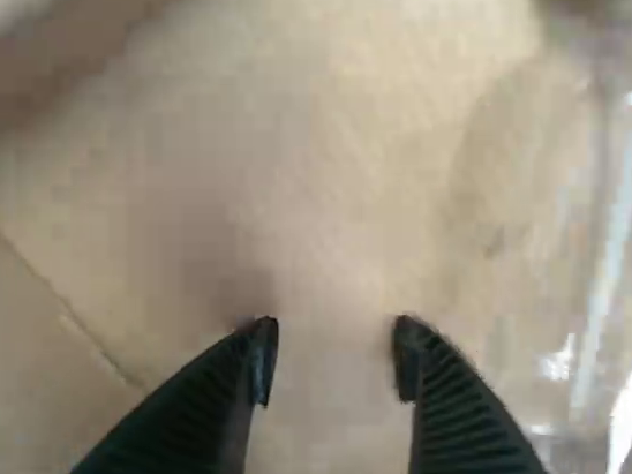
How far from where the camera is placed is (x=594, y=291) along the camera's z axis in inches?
4.75

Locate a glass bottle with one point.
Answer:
(610, 254)

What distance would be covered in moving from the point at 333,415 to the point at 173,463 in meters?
0.06

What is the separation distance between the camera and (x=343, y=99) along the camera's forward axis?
0.11m

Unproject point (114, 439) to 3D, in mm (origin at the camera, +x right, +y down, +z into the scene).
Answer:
(-33, 33, 86)

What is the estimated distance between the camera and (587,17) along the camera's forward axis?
0.10m

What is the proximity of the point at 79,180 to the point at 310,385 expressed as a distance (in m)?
0.07

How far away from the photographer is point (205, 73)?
106 millimetres

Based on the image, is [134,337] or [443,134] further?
[134,337]

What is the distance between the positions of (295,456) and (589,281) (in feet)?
0.29

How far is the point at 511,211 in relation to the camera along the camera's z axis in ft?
0.38

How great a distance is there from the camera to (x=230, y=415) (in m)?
0.09

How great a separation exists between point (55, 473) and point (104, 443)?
0.03 meters

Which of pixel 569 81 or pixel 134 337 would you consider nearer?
pixel 569 81

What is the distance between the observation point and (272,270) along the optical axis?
0.12 meters

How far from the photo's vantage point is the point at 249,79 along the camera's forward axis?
10.7 centimetres

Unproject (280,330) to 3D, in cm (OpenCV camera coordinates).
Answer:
(-0.9, 2.3, 12.8)
